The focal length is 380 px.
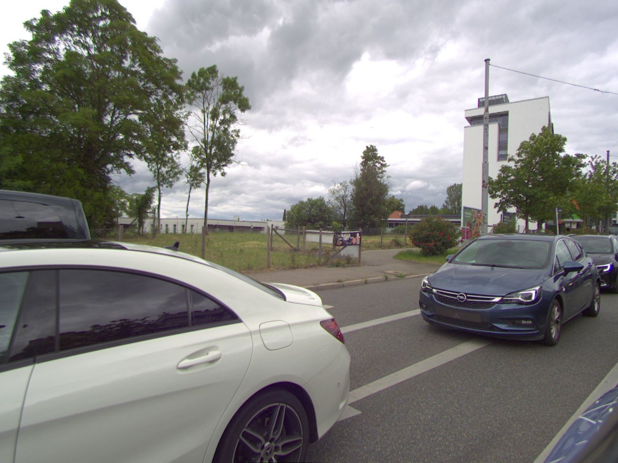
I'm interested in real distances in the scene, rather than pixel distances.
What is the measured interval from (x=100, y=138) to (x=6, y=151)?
725 cm

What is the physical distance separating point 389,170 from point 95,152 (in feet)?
168

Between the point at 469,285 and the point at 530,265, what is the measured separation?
1.07 metres

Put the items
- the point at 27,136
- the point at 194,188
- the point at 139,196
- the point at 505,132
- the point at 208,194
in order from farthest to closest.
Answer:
the point at 505,132, the point at 194,188, the point at 208,194, the point at 139,196, the point at 27,136

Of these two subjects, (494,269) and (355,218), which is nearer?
(494,269)

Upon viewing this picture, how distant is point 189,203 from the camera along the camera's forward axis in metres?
40.0

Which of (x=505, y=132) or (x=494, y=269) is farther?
(x=505, y=132)

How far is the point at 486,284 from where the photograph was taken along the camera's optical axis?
5271 millimetres

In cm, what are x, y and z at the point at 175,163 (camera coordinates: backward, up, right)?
(-3635, 635, -1295)

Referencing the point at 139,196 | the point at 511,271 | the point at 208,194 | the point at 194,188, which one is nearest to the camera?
the point at 511,271

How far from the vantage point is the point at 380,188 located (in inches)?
2385

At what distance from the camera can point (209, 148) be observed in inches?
1254

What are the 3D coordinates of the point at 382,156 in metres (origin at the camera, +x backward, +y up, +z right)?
(-64.88, 11.98, 12.25)

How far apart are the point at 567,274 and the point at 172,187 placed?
3767 centimetres

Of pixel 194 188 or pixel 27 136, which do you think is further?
pixel 194 188

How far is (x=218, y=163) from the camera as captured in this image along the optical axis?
31.3 m

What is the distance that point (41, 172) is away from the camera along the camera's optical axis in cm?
1990

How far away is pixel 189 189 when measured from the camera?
39.8 metres

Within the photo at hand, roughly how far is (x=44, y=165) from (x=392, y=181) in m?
48.8

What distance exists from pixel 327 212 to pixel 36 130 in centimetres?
3952

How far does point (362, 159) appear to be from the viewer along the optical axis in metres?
66.7

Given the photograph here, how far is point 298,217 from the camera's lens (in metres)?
55.3

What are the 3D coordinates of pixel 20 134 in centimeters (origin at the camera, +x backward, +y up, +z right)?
(-2017, 519, -1597)
